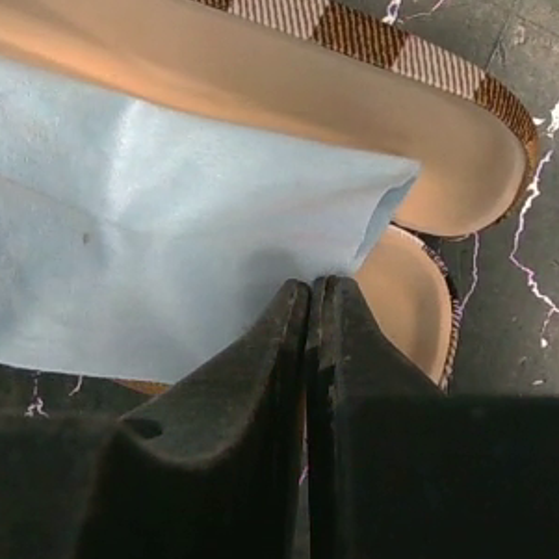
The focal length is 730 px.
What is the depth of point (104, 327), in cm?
15.4
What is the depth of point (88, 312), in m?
0.153
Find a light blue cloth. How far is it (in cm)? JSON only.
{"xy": [77, 227], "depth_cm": 15.6}
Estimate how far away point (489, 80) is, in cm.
13.5
